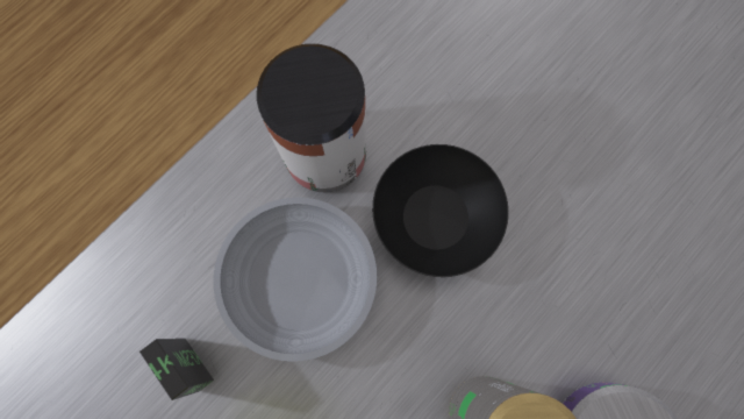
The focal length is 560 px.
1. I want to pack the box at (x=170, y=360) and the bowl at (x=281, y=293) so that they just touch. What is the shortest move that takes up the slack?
3 cm.
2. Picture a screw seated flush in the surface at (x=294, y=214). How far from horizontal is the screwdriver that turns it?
37 degrees.
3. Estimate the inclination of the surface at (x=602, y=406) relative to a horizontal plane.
0 degrees.
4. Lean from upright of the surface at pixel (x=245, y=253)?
44 degrees.
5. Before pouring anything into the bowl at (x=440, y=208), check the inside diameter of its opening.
10 cm.
